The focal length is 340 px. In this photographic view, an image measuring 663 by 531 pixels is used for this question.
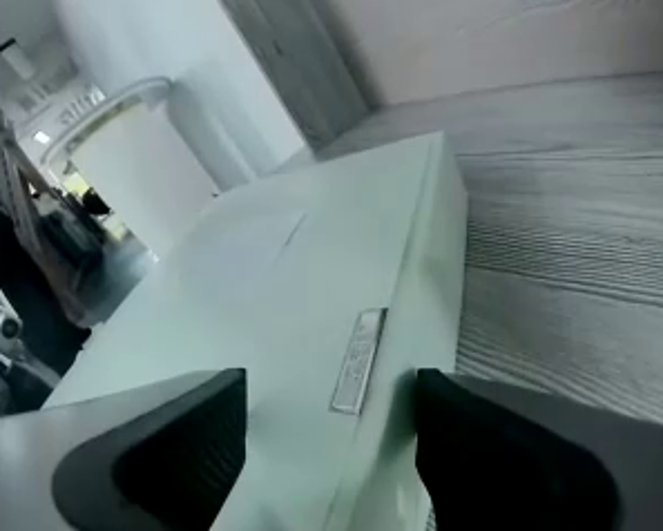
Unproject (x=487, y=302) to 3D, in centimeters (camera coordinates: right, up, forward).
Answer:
(7.9, -2.0, 16.5)

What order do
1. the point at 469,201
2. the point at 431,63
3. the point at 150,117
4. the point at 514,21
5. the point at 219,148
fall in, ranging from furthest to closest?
1. the point at 219,148
2. the point at 150,117
3. the point at 431,63
4. the point at 514,21
5. the point at 469,201

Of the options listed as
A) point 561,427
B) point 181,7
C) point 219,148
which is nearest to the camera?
point 561,427

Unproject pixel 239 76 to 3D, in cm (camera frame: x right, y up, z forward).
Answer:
(-23.9, 48.0, 76.2)

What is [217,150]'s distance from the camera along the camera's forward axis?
4.500 ft

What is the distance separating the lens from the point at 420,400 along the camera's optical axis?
0.327ft

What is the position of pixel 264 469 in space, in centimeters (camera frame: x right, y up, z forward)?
(-2.0, -6.4, 9.8)

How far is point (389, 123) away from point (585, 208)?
0.309m

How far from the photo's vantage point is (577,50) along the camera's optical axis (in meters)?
0.238

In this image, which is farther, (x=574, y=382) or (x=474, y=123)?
(x=474, y=123)

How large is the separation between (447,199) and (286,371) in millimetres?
106

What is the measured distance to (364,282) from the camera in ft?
0.414

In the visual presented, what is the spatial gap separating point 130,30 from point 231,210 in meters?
1.479

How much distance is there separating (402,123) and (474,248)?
266 mm

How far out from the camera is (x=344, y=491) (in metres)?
0.085

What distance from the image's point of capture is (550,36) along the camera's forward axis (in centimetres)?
24.7

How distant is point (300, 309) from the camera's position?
0.131 m

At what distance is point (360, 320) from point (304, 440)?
0.043 meters

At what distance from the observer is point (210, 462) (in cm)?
8.1

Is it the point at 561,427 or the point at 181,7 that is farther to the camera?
the point at 181,7

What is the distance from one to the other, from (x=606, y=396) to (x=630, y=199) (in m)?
0.114

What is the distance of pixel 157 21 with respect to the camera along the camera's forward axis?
0.847 m

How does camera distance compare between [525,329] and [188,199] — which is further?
[188,199]
